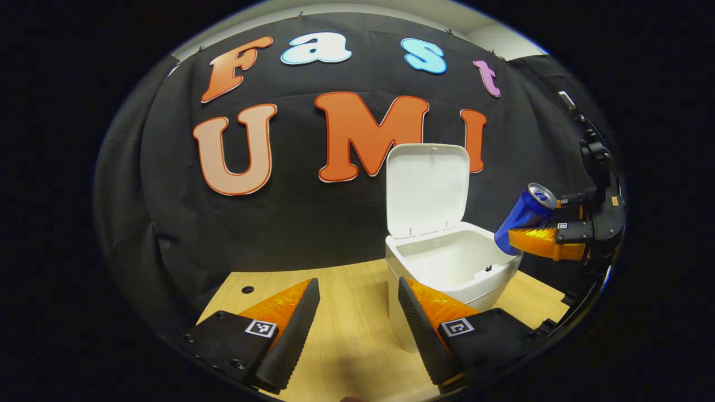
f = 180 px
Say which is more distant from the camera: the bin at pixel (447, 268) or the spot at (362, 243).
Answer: The spot at (362, 243).
